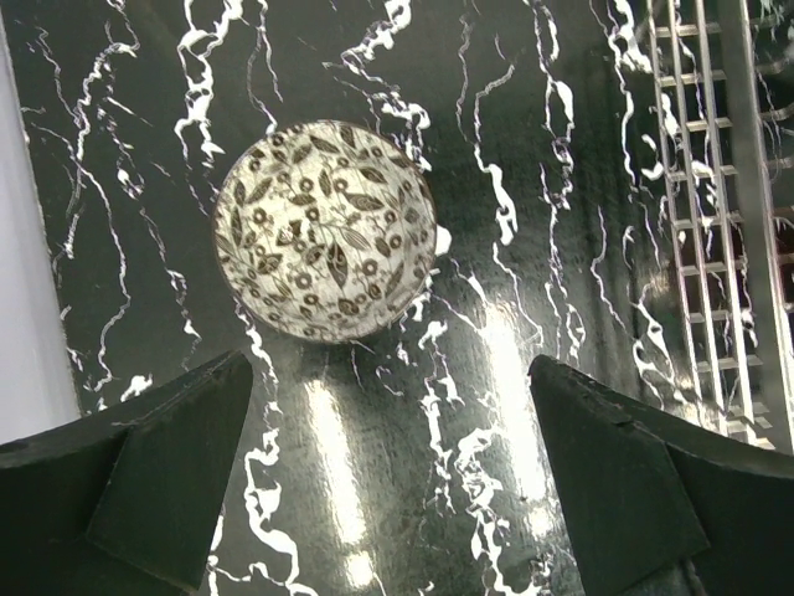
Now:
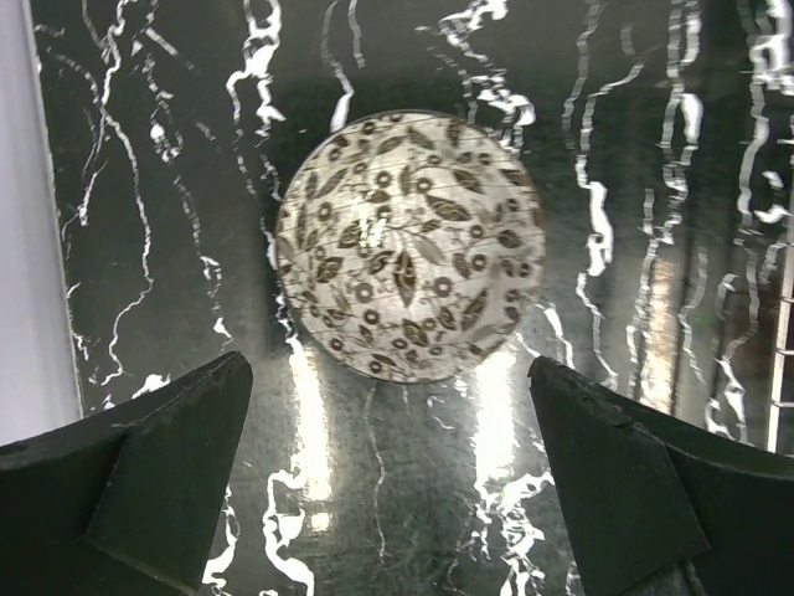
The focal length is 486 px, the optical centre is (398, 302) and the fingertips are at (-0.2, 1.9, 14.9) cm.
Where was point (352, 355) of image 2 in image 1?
[288, 324]
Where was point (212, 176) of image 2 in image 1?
[171, 205]
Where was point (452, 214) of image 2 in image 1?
[368, 205]
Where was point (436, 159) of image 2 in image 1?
[344, 161]
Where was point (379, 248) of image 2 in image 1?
[312, 243]
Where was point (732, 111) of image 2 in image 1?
[602, 90]
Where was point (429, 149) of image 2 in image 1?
[335, 153]
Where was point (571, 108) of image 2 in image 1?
[460, 108]
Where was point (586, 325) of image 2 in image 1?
[506, 288]
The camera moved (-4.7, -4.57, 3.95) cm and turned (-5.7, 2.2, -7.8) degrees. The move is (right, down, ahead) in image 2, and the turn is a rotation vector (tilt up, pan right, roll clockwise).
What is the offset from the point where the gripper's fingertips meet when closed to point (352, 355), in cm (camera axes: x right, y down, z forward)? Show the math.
Same point in image 1: (288, 324)
Lens distortion: small
Corrected for the turn = (288, 324) rotated by (5.7, -2.2, 7.8) degrees = (269, 259)
Parallax in y = 259 - 355 = -96 px
Pixels from centre = 259 - 302 = -43 px
Depth = (focal length × move down - pixels from centre × move ahead) / parallax = (486 × (-4.57) - (-43) × 3.95) / (-96) = (-2221.02 - (-169.85)) / (-96) = -2051.17 / (-96) = 21.4 cm
Right of the camera = (x - centre x) × depth / focal length = (352 - 398) × 21.4 / 486 = -2.0 cm
Down from the camera = (y - centre y) × depth / focal length = (355 - 302) × 21.4 / 486 = 2.3 cm
From the fingertips = (right, down, depth) - fingertips = (-2.0, 2.3, 21.4) - (-0.2, 1.9, 14.9) = (-1.8, 0.4, 6.5) cm
Is that point where the fingertips would close? no
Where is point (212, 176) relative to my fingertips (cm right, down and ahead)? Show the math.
Same point in image 1: (171, 205)
Lens distortion: small
Corrected for the turn = (171, 205) rotated by (5.7, -2.2, 7.8) degrees = (160, 118)
Parallax in y = 118 - 176 = -58 px
Pixels from centre = 118 - 302 = -184 px
Depth = (focal length × move down - pixels from centre × move ahead) / parallax = (486 × (-4.57) - (-184) × 3.95) / (-58) = (-2221.02 - (-726.8)) / (-58) = -1494.22 / (-58) = 25.8 cm
Right of the camera = (x - centre x) × depth / focal length = (212 - 398) × 25.8 / 486 = -9.9 cm
Down from the camera = (y - centre y) × depth / focal length = (176 - 302) × 25.8 / 486 = -6.7 cm
From the fingertips = (right, down, depth) - fingertips = (-9.9, -6.7, 25.8) - (-0.2, 1.9, 14.9) = (-9.7, -8.6, 10.9) cm
Is that point where the fingertips would close? no
